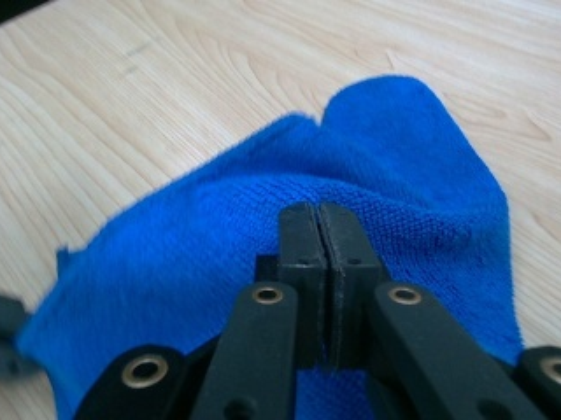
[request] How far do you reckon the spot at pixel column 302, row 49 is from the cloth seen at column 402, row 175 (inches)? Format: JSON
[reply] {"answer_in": 5.3}
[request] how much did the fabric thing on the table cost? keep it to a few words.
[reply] can't tell from the photo
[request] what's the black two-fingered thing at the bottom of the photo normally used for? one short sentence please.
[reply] it's used for gripping and picking up objects.
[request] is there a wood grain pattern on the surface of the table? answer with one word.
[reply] yes
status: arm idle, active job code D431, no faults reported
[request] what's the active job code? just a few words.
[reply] job code D431
